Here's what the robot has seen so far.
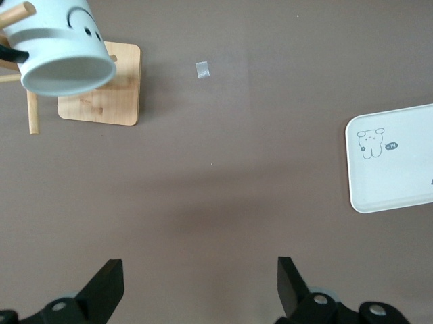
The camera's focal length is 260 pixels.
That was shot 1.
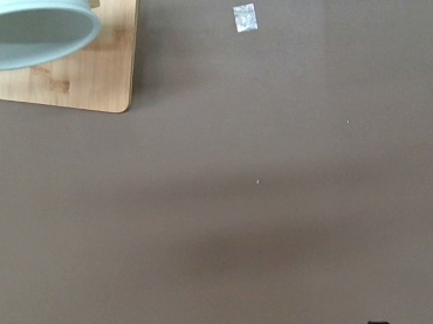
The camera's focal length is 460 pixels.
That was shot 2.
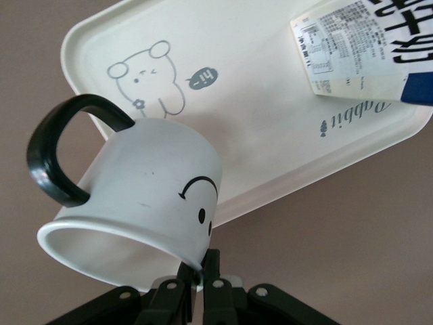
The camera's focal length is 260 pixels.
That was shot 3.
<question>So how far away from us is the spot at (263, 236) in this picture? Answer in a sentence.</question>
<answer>Judging by eye, the spot at (263, 236) is 12.0 in from the camera.</answer>
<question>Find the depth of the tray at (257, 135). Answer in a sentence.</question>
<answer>The tray at (257, 135) has a depth from the camera of 10.4 in.</answer>
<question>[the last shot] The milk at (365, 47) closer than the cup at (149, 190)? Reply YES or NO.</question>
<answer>NO</answer>
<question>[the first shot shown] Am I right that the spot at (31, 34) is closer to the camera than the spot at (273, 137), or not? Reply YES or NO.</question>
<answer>YES</answer>
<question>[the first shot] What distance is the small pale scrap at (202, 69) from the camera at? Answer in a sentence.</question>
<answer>The range from the camera to the small pale scrap at (202, 69) is 21.1 in.</answer>
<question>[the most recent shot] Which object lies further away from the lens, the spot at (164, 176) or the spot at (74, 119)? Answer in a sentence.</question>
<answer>Of the pair the spot at (164, 176) and the spot at (74, 119), the one farther out is the spot at (74, 119).</answer>
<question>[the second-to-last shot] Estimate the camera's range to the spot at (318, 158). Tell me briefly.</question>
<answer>The depth at the spot at (318, 158) is 21.7 in.</answer>
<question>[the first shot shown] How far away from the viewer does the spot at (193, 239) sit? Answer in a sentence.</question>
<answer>Relative to the camera, the spot at (193, 239) sits at a depth of 23.6 in.</answer>
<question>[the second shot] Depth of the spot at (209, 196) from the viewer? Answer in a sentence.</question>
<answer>The camera sees the spot at (209, 196) at a depth of 22.5 in.</answer>
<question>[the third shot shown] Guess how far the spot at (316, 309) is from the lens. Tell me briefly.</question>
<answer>The depth at the spot at (316, 309) is 13.9 in.</answer>
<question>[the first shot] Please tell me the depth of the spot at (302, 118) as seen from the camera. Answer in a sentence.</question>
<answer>The spot at (302, 118) has a depth from the camera of 21.9 in.</answer>
